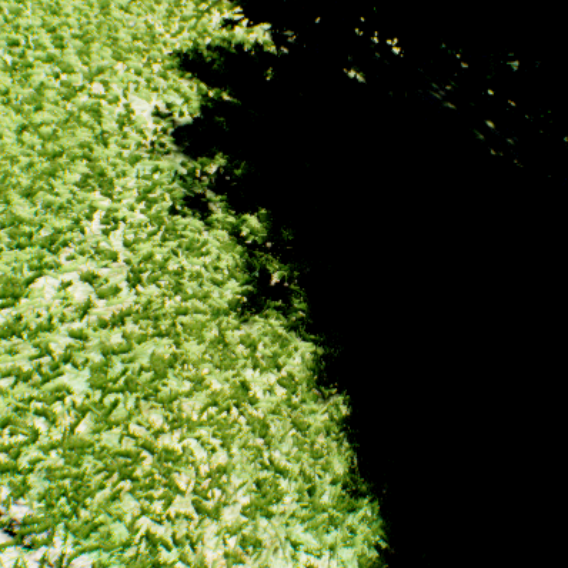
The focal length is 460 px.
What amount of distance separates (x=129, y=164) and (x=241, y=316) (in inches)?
67.1

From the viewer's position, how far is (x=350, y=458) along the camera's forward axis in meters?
2.74

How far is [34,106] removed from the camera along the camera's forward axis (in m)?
4.11

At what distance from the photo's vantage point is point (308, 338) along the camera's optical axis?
127 inches

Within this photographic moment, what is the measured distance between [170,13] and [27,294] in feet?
16.8

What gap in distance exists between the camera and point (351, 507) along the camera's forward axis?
2.58 meters

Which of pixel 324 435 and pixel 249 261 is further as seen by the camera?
pixel 249 261

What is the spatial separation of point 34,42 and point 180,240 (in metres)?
3.18

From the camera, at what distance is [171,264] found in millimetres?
3440

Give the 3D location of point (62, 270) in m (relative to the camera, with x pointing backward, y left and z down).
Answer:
(-3.13, 1.38, -0.11)

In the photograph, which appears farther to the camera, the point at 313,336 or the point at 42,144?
the point at 42,144

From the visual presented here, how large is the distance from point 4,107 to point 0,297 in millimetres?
2045

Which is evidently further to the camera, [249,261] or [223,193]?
[223,193]

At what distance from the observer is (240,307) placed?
131 inches

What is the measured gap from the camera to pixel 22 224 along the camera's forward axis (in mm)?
3244

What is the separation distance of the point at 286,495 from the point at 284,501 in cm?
3

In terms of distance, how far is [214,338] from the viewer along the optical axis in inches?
121

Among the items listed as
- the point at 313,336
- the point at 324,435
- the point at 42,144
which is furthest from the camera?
the point at 42,144

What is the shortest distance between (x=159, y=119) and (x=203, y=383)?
9.70 feet

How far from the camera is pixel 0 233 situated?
126 inches

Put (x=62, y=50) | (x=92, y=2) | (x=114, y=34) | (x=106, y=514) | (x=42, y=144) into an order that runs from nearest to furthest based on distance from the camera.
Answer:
(x=106, y=514) < (x=42, y=144) < (x=62, y=50) < (x=114, y=34) < (x=92, y=2)

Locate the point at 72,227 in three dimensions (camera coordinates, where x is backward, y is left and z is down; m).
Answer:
(-3.38, 1.45, -0.42)

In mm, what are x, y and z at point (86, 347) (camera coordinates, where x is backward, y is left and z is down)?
(-2884, 1116, 340)
